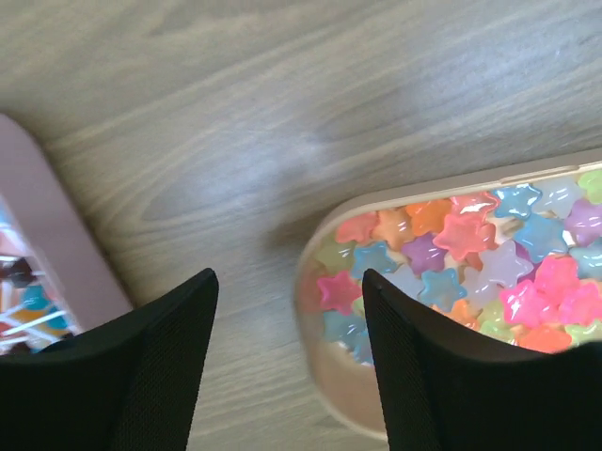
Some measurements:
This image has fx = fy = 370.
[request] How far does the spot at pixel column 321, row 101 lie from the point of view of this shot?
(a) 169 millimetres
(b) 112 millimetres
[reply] a
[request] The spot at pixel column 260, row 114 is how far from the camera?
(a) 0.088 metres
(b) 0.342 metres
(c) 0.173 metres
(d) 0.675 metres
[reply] c
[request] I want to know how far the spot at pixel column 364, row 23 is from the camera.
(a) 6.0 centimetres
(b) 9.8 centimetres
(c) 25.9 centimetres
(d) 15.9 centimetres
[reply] d
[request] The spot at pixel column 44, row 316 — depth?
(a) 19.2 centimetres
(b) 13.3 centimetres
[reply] a
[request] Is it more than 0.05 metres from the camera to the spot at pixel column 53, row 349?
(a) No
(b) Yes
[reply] b
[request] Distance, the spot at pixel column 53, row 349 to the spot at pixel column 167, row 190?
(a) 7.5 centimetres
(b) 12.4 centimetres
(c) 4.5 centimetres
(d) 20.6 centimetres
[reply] b
